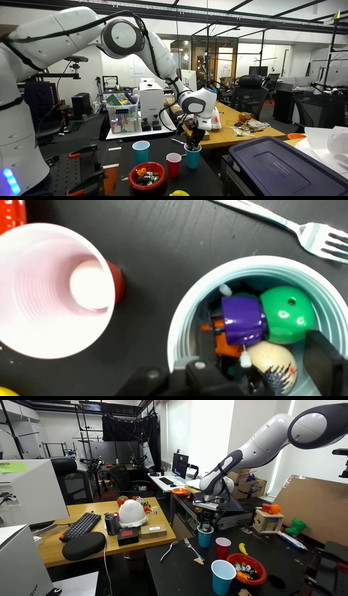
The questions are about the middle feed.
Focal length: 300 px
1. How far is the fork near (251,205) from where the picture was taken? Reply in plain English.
Estimated at 10.3 inches.
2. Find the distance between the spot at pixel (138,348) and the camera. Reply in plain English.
11.1 inches or so.
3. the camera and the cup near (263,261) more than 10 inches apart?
no
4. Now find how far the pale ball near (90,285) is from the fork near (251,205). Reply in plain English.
Straight line: 6.0 inches.
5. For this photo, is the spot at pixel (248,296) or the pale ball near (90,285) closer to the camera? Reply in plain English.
The spot at pixel (248,296) is in front.
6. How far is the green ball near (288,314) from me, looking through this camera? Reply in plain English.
I'd say 6.1 inches.
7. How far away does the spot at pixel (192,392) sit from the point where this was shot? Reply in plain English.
The spot at pixel (192,392) sits about 4.5 inches away.
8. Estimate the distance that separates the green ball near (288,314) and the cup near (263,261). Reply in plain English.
That's roughly 1.2 inches.
